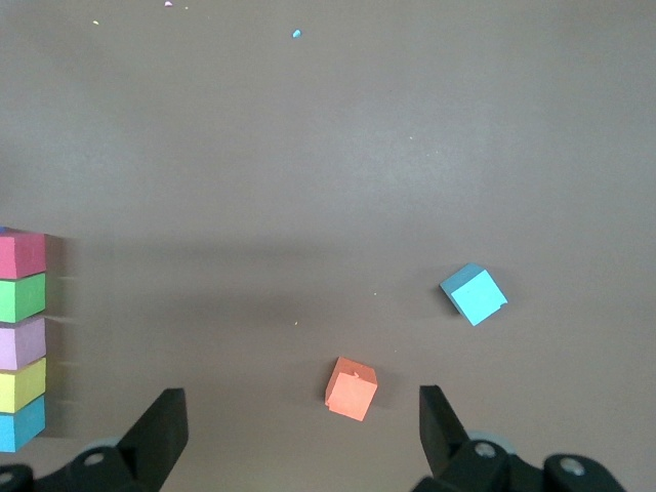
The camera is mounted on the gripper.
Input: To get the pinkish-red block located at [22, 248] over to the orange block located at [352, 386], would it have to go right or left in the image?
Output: Right
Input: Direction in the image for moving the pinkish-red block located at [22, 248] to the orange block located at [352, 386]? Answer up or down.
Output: Down
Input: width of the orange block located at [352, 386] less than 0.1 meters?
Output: Yep
